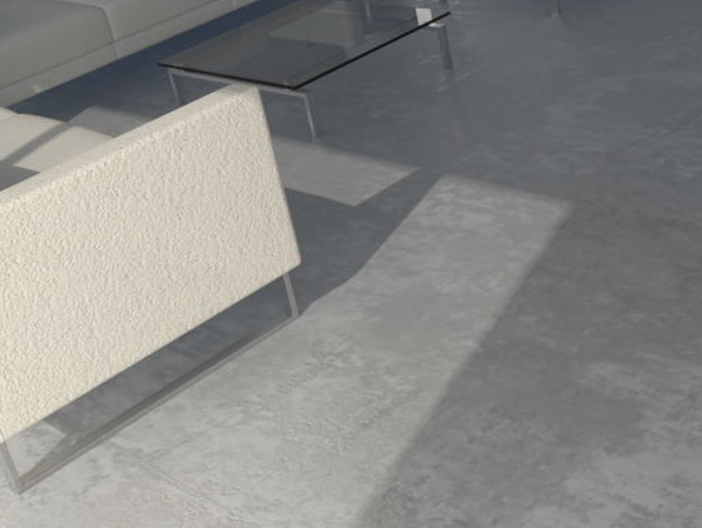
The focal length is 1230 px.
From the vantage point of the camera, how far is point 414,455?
236 cm

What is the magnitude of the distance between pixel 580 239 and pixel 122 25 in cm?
233

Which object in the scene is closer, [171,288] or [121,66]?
[171,288]

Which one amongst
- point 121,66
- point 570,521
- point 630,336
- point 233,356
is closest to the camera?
point 570,521

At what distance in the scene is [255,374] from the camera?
9.01 feet

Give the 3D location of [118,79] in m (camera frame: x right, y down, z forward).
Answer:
(-0.94, -0.74, 5.00)

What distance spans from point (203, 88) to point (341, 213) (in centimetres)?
147

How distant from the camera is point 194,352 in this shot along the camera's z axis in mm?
2892

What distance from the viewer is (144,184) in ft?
8.21

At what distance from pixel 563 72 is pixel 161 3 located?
5.35 ft

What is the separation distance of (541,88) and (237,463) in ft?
6.47

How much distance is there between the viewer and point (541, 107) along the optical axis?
3808 mm

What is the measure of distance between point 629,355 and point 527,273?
17.7 inches

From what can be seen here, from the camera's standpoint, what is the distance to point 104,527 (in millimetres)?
2366

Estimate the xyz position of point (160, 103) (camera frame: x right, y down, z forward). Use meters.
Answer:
(-0.71, -0.60, 4.61)

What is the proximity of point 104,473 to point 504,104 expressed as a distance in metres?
1.93

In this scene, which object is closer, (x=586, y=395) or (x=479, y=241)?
(x=586, y=395)

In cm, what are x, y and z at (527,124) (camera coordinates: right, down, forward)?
(54, -42, 371)

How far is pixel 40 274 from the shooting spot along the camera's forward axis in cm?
239

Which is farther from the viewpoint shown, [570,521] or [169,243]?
[169,243]

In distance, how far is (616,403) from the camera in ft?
7.78

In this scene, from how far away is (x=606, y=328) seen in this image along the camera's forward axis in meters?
2.61

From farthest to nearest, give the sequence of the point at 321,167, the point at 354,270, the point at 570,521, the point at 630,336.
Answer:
1. the point at 321,167
2. the point at 354,270
3. the point at 630,336
4. the point at 570,521
